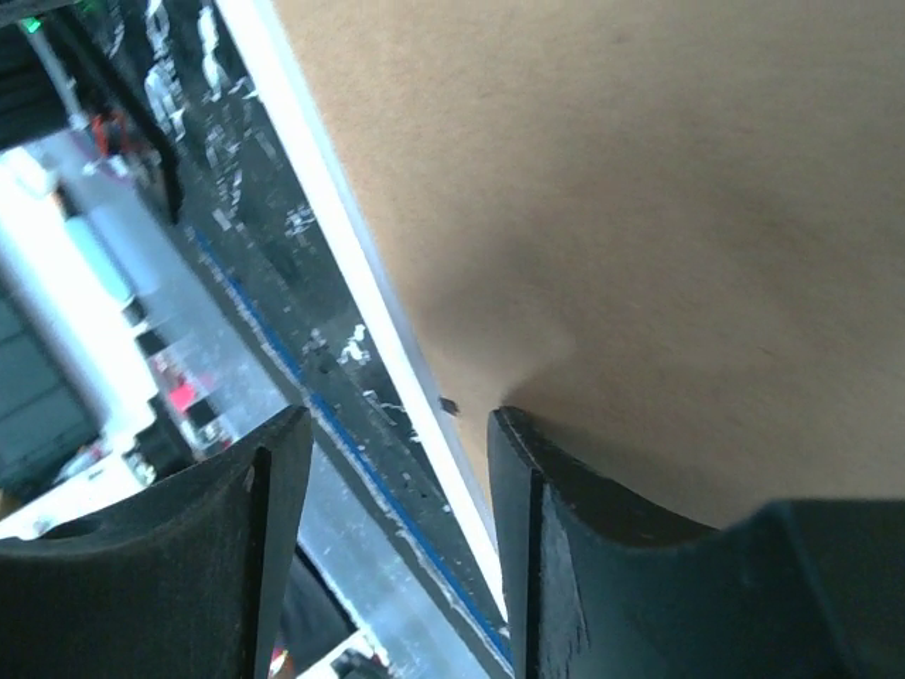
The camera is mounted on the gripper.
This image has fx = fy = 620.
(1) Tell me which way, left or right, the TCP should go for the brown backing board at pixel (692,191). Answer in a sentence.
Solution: The lateral correction needed for the brown backing board at pixel (692,191) is to the right.
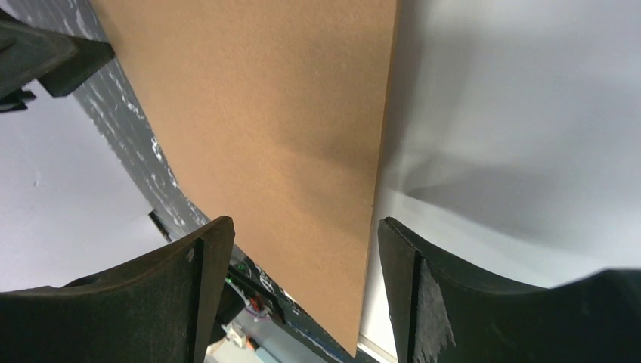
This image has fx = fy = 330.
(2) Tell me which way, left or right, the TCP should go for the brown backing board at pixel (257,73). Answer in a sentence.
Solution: The lateral correction needed for the brown backing board at pixel (257,73) is to the left.
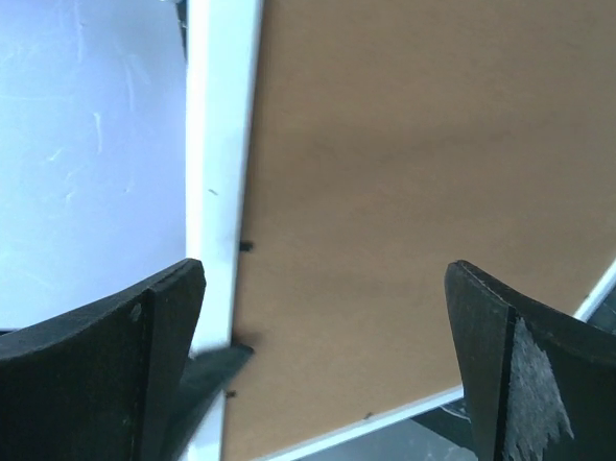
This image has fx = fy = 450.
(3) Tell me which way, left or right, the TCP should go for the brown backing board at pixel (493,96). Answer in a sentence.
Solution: The lateral correction needed for the brown backing board at pixel (493,96) is to the right.
